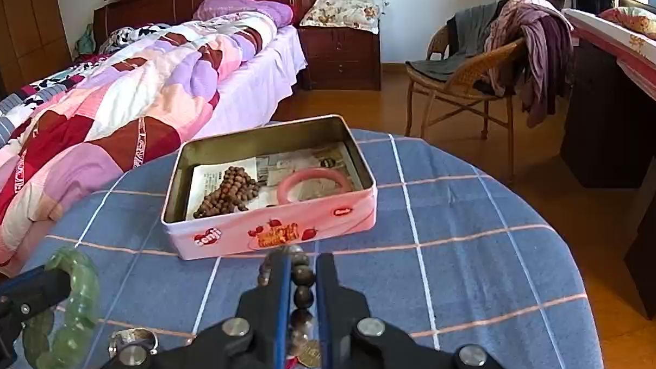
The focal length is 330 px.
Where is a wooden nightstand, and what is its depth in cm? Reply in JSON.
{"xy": [342, 57], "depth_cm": 208.7}
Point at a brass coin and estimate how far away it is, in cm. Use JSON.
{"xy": [309, 356], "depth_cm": 21.2}
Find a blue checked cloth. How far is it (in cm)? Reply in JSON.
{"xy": [457, 263], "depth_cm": 25.6}
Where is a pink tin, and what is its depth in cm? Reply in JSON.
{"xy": [349, 211], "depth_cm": 29.1}
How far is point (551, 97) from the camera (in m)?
0.88
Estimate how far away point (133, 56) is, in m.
1.29
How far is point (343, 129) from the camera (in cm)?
39.2
